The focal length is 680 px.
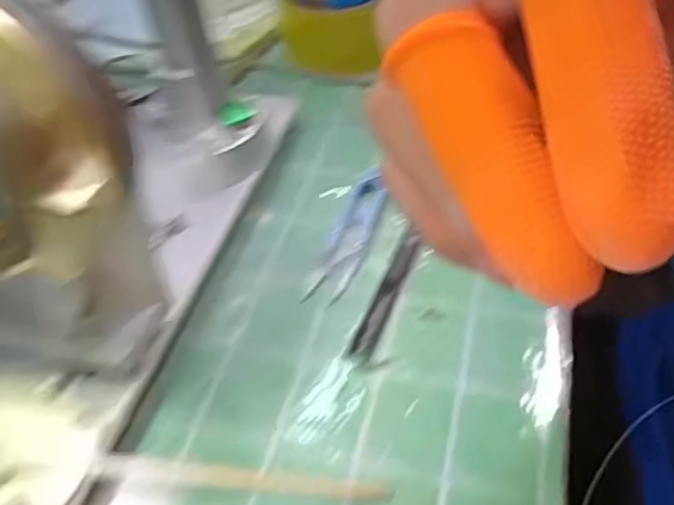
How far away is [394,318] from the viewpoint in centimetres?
34.9

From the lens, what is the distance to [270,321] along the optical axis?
35.6cm

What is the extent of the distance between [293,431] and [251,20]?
38.4 cm

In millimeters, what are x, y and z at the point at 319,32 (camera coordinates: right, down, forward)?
(-12, -160, 495)

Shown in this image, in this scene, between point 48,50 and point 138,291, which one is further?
point 138,291

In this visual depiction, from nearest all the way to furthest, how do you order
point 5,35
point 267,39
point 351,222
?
point 5,35 → point 351,222 → point 267,39

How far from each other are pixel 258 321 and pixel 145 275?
6.9 cm

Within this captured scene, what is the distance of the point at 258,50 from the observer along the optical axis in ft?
1.766

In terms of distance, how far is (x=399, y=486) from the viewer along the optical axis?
28.5 cm

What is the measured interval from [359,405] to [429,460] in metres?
0.042

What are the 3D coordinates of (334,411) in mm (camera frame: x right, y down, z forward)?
(-1, 73, 315)

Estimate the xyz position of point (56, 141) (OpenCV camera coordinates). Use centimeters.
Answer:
(-9.0, -3.6, 22.1)

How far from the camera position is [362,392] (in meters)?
0.319

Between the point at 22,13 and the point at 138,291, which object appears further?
the point at 138,291

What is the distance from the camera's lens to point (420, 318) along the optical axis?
0.348 metres

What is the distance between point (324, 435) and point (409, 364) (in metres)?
0.054

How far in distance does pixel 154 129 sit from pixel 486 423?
279 mm

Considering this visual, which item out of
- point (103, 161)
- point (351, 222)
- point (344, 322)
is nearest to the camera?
point (103, 161)

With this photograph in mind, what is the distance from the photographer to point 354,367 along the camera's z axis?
1.080 feet

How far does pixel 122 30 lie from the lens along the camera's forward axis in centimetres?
59.3

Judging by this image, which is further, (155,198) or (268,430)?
(155,198)

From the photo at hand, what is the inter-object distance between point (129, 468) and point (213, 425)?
0.046m

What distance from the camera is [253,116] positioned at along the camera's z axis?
1.323ft
